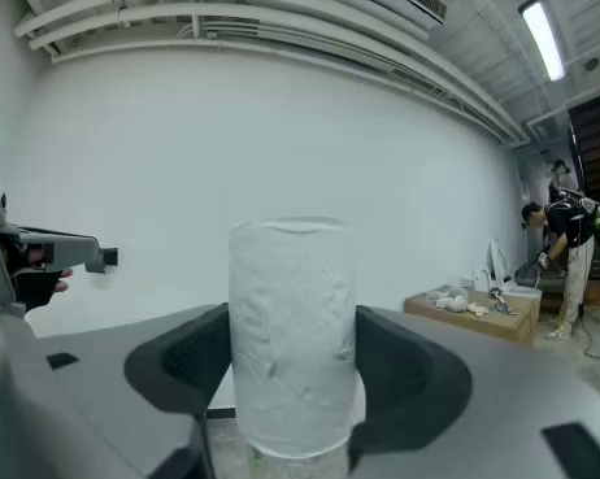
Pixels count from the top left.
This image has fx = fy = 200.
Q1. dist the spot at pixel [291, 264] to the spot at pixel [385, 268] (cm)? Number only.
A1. 140.1

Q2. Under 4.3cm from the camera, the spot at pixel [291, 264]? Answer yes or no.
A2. no

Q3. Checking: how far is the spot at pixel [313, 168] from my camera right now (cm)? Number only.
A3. 117.9

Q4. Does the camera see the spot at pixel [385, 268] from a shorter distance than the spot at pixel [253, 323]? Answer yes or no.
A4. no

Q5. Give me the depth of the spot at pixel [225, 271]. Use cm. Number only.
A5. 104.3

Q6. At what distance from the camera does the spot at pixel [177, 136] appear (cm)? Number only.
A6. 93.2

